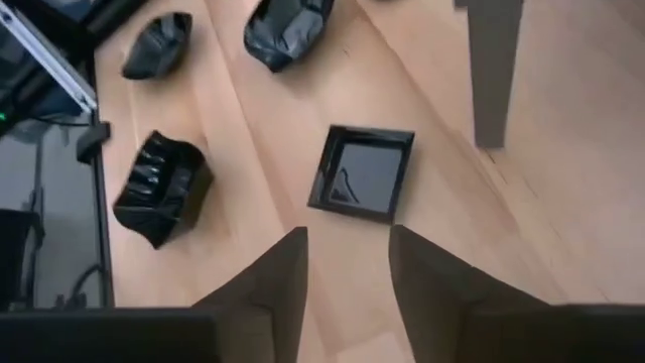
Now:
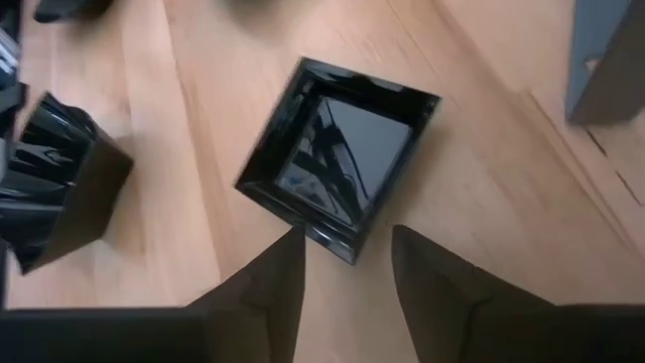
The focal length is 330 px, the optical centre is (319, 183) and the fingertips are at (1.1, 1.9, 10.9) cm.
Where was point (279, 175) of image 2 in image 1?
[329, 194]
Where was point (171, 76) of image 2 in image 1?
[239, 119]
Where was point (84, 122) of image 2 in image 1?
[190, 151]
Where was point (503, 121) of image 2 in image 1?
[447, 146]
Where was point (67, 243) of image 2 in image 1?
[180, 229]
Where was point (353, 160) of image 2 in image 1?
[369, 182]
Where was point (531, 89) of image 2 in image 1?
[460, 128]
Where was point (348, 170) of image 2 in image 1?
[367, 188]
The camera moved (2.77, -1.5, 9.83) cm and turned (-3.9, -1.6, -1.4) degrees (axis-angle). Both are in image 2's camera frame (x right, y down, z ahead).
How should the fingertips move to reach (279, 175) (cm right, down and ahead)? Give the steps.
Match in image 1: (329, 194)
Lens distortion: small
With the camera's turn undone = (329, 194) rotated by (3.9, 1.6, 1.4) degrees = (338, 172)
Disparity in x = 338 - 279 = 59 px
Pixels from centre = 338 - 319 = 19 px
Depth = (focal length * move right - pixels from centre * move ahead) / disparity = (330 * 2.77 - 19 * 9.83) / 59 = (914.1 - 186.77) / 59 = 727.33 / 59 = 12.3 cm
Right of the camera = (x - centre x) * depth / focal length = (279 - 319) * 12.3 / 330 = -1.5 cm
Down from the camera = (y - centre y) * depth / focal length = (175 - 183) * 12.3 / 330 = -0.3 cm
From the fingertips = (right, down, depth) - fingertips = (-1.5, -0.3, 12.3) - (1.1, 1.9, 10.9) = (-2.6, -2.2, 1.4) cm
Between the fingers? no
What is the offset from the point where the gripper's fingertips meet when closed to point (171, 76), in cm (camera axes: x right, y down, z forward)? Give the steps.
Match in image 1: (239, 119)
Lens distortion: small
With the camera's turn undone = (239, 119) rotated by (3.9, 1.6, 1.4) degrees = (249, 94)
Disparity in x = 249 - 171 = 78 px
Pixels from centre = 249 - 319 = -70 px
Depth = (focal length * move right - pixels from centre * move ahead) / disparity = (330 * 2.77 - (-70) * 9.83) / 78 = (914.1 - (-688.1)) / 78 = 1602.2 / 78 = 20.5 cm
Right of the camera = (x - centre x) * depth / focal length = (171 - 319) * 20.5 / 330 = -9.2 cm
Down from the camera = (y - centre y) * depth / focal length = (76 - 183) * 20.5 / 330 = -6.6 cm
From the fingertips = (right, down, depth) - fingertips = (-9.2, -6.6, 20.5) - (1.1, 1.9, 10.9) = (-10.3, -8.5, 9.6) cm
Between the fingers? no
